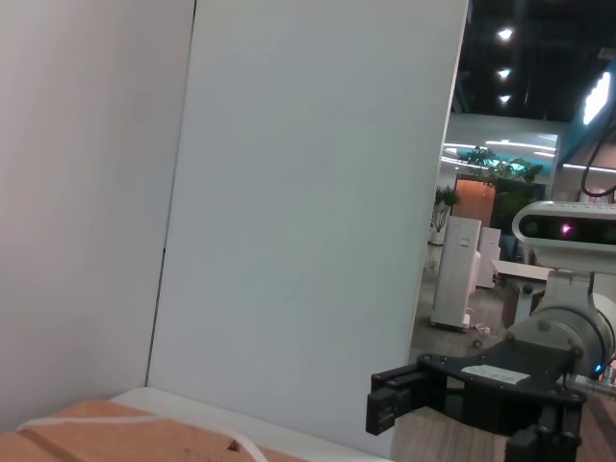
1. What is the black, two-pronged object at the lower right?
A robot gripper
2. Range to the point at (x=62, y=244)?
approx. 71.6 centimeters
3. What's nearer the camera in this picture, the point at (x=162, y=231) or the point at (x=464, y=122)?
the point at (x=162, y=231)
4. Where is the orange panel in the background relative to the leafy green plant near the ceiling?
The orange panel is below the leafy green plant.
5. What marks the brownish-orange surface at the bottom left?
Pale curved stripes
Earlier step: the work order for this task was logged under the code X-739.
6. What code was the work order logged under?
The work order was logged under the code X-739.
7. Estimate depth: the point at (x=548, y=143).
approx. 405.3 centimeters
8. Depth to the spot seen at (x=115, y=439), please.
approx. 44.9 centimeters
